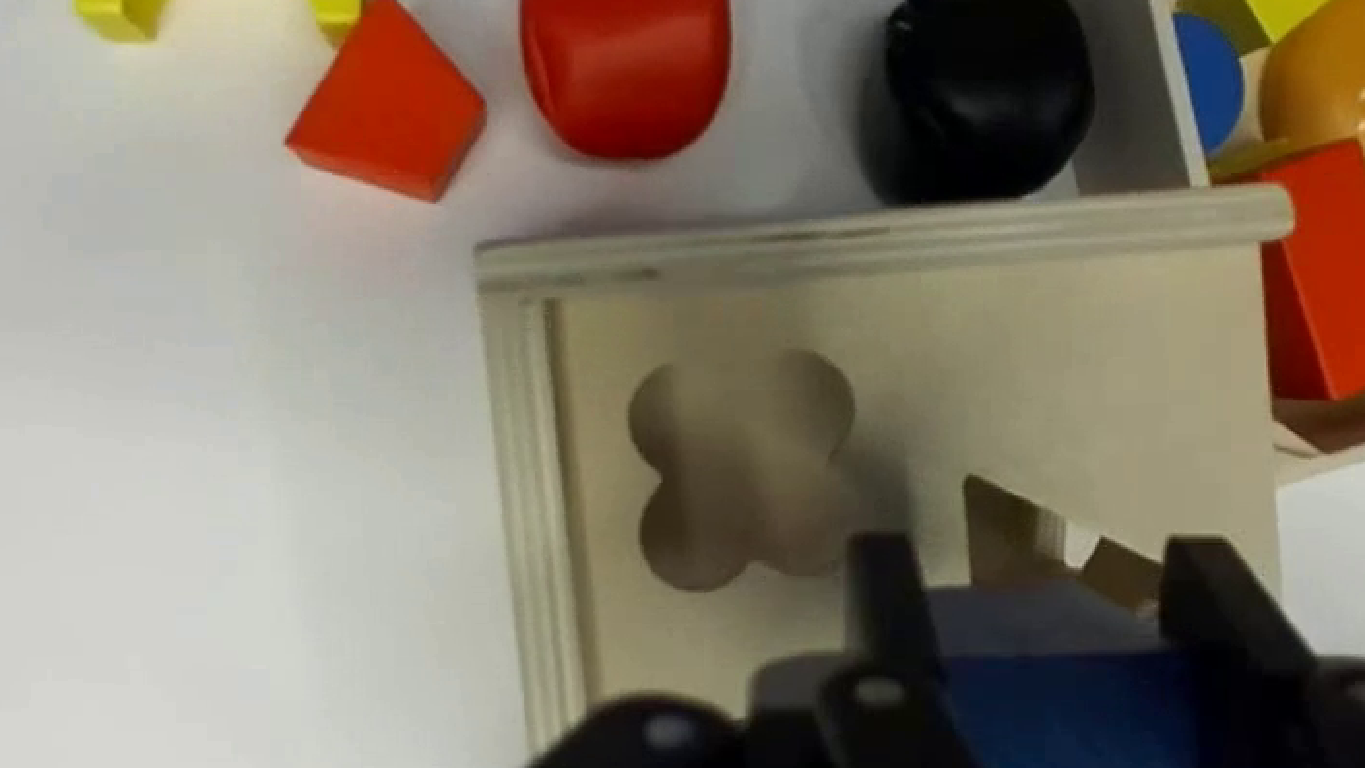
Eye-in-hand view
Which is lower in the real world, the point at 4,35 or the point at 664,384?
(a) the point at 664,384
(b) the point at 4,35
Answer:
b
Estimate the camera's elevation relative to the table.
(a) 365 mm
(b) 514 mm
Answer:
a
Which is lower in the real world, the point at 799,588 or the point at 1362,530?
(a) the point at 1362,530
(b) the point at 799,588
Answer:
a
